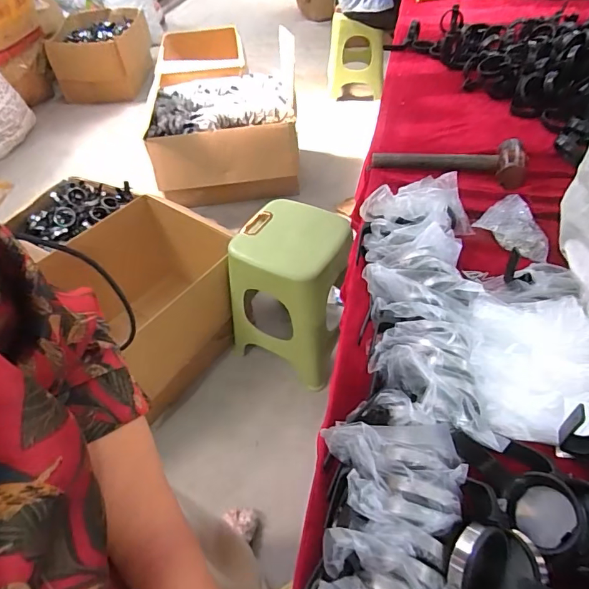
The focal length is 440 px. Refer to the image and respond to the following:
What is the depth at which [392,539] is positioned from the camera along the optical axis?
36.5 cm

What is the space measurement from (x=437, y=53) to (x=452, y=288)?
1.068m

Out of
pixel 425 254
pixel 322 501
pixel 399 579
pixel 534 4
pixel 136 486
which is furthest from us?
pixel 534 4

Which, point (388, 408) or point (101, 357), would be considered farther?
point (388, 408)

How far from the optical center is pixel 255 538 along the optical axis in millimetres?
1098

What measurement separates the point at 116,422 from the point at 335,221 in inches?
39.85

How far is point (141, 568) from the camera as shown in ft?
0.870

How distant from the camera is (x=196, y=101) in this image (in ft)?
6.489

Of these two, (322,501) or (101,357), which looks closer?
(101,357)

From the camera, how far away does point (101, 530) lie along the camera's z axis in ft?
0.706

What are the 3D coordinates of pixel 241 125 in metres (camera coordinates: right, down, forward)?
(-0.226, -0.724, 1.869)

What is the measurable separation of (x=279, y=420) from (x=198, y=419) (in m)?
0.245

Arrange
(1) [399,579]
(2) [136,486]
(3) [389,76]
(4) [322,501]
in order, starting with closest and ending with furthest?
(2) [136,486]
(1) [399,579]
(4) [322,501]
(3) [389,76]

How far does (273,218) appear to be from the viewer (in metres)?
1.261

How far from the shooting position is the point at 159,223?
156.8 cm

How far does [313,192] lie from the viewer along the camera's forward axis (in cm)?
208.3

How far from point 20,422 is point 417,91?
1.280m

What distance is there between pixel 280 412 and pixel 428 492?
0.958 m

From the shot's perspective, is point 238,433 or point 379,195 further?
point 238,433

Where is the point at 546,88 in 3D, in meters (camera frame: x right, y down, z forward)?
(0.601, -0.491, 1.039)

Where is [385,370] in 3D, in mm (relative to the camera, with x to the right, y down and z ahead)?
(108, 91, 516)

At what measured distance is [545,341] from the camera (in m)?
0.552
